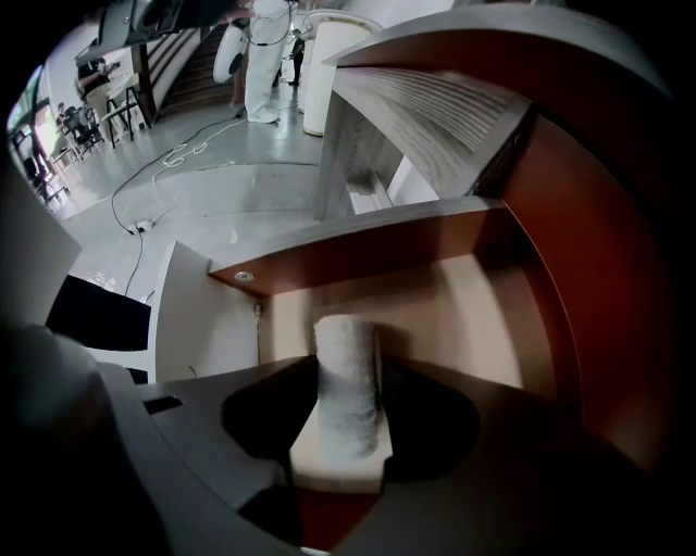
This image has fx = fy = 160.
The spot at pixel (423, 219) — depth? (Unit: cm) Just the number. 7.4
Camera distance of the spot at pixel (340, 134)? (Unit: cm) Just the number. 47.5
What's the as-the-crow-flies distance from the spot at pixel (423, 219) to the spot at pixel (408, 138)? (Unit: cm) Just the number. 9.4
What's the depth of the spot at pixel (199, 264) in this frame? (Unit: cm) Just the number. 7.8
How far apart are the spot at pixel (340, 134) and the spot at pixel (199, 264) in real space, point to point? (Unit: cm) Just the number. 64.5
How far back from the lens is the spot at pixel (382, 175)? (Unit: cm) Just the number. 63.8
